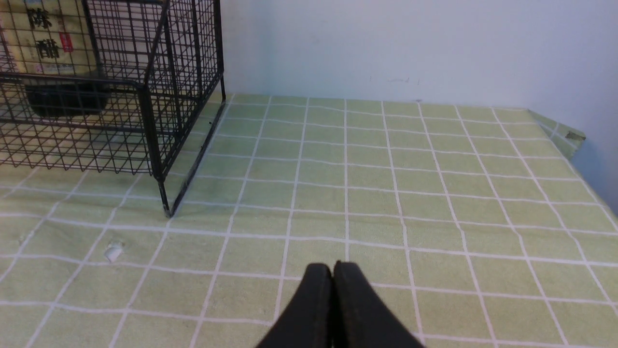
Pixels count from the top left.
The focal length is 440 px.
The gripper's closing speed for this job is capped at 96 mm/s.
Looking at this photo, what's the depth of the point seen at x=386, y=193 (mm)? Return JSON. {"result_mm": 433}
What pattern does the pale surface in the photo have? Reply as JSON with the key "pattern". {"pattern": "grid of lines"}
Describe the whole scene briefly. A pale greenish surface with a grid of light lines fills most of the view, with a plain bluish-white wall behind it. A black wire mesh structure stands at the upper left, with a yellowish item and something dark visible through it. Dark gripper fingertips poke in at the bottom edge.
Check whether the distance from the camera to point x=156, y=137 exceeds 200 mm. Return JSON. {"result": true}
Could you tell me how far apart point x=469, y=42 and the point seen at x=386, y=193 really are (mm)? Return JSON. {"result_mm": 241}
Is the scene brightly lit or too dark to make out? It is brightly lit enough to make the scene out clearly.
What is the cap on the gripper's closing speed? The closing speed is capped at 96 mm/s.
